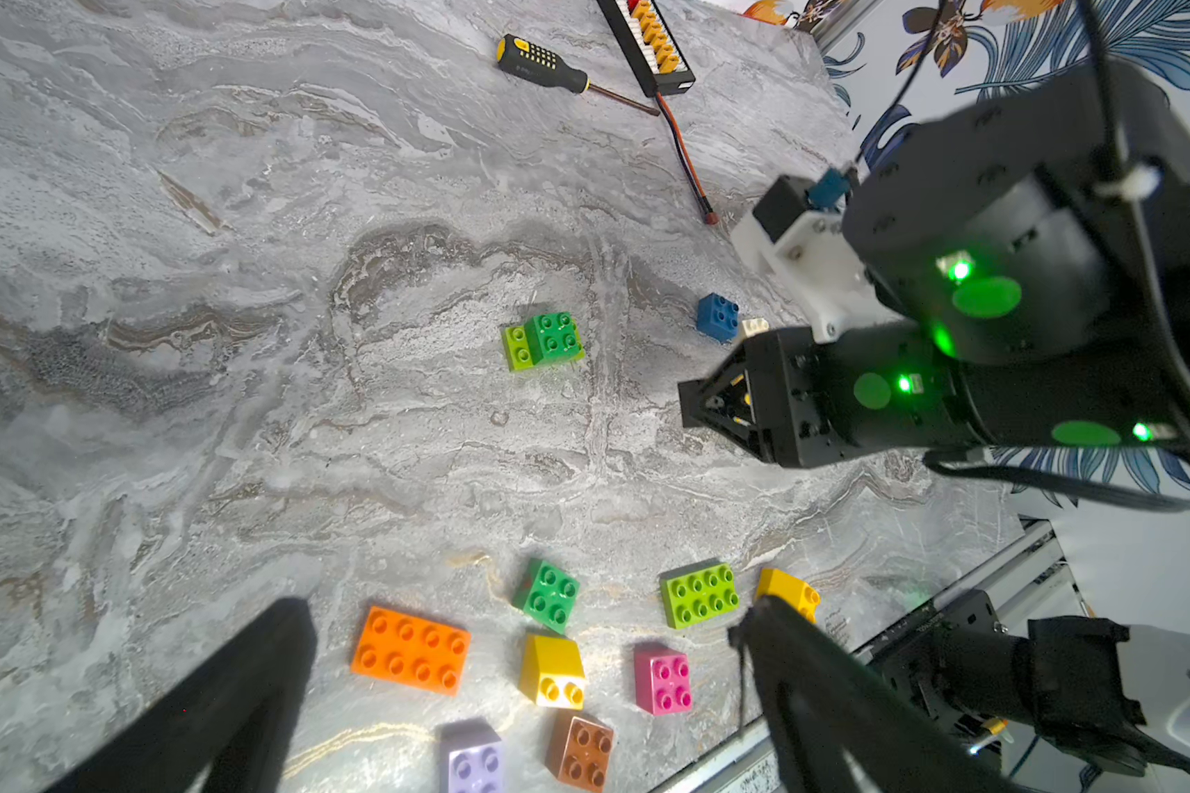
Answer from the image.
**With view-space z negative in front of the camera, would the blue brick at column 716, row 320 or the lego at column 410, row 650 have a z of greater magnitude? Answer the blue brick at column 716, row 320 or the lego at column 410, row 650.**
the blue brick

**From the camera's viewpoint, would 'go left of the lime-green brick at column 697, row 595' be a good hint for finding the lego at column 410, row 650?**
yes

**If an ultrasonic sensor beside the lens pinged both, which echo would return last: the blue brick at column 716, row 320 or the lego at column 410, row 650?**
the blue brick

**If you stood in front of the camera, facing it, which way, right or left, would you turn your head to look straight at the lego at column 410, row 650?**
right

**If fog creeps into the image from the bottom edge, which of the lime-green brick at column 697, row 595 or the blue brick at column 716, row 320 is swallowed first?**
the lime-green brick

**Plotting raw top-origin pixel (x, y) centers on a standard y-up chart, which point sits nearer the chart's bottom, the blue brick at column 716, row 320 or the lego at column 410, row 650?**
the blue brick

